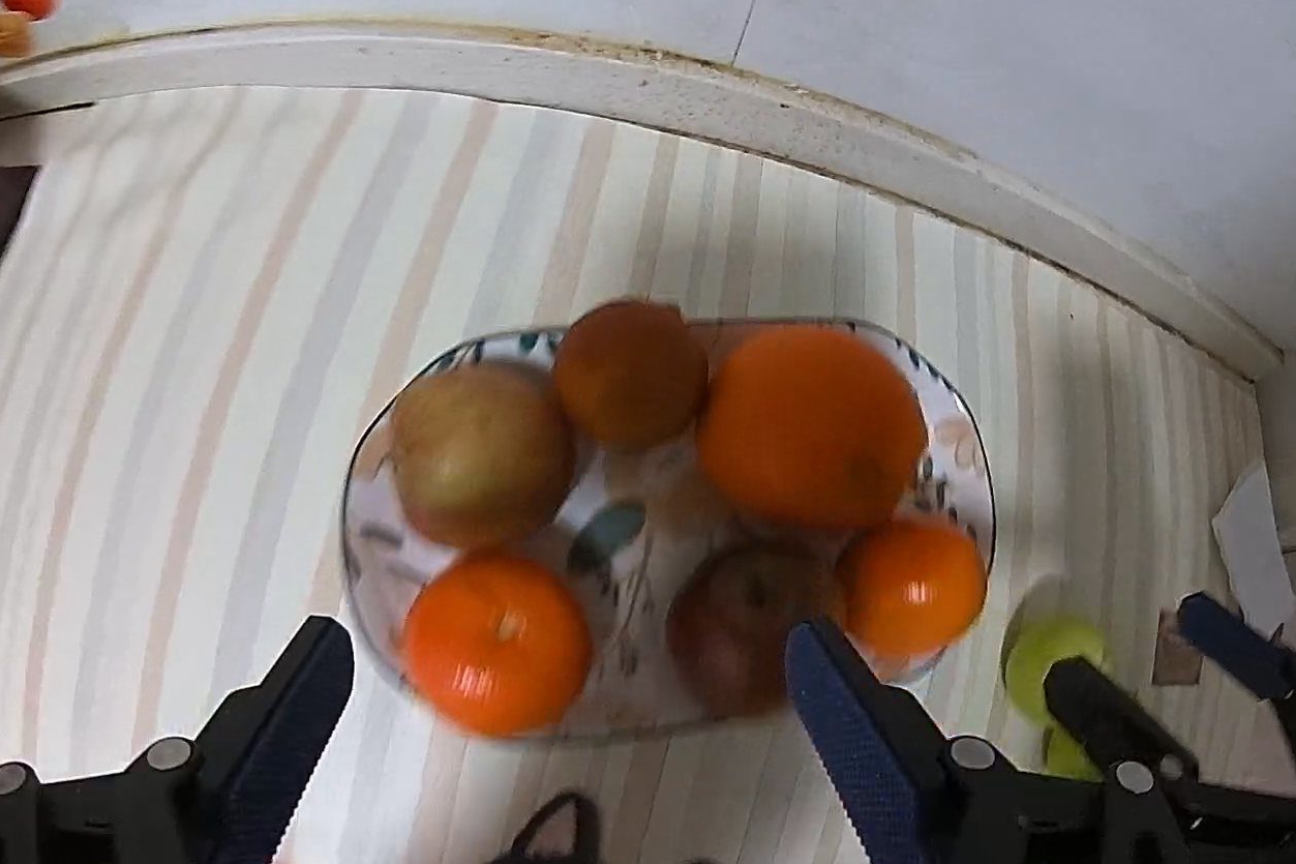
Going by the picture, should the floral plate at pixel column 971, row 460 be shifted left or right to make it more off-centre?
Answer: right
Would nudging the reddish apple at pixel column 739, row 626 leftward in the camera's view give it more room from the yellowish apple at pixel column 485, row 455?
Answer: no
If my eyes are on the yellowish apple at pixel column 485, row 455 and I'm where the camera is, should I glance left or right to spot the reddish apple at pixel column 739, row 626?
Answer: right
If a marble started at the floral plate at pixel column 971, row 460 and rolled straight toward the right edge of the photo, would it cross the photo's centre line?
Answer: no
